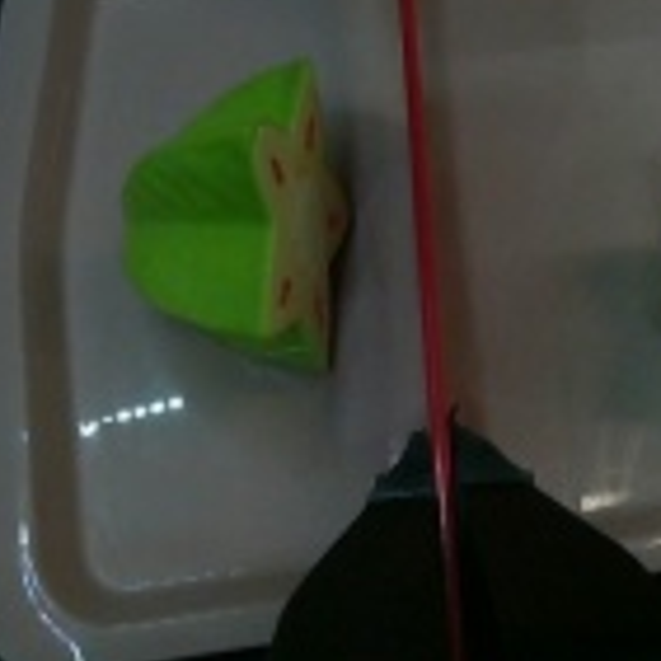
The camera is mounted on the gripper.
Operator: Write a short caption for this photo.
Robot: A green, star-shaped toy fruit slice sits in a pale tray beside a thin red divider.
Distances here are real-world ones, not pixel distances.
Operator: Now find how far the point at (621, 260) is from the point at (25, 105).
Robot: 13.8 cm
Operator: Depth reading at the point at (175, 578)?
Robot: 14.6 cm
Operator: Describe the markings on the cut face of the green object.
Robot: The pale cut face has small reddish-brown, seed-like marks on it.
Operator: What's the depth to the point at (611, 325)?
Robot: 16.3 cm
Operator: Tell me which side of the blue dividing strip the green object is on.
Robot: The strip is red rather than blue, and the green object is to its left.
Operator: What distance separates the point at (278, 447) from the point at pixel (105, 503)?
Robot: 3.5 cm
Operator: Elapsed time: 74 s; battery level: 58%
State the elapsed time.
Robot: 74 s
